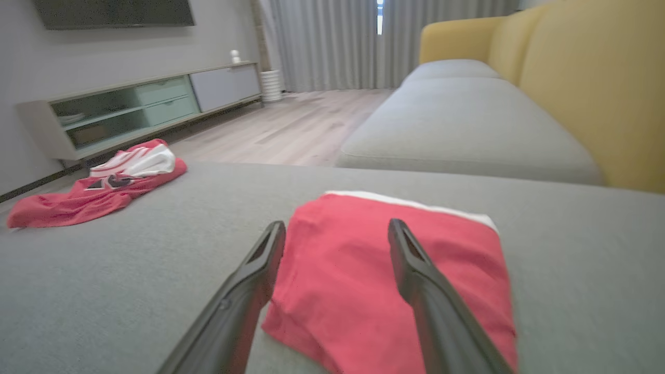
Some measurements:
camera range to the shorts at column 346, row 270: 17 cm.
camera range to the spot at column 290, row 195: 36 cm.
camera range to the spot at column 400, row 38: 310 cm.
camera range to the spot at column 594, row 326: 17 cm.
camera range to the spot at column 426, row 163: 55 cm.
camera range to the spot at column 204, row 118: 282 cm.
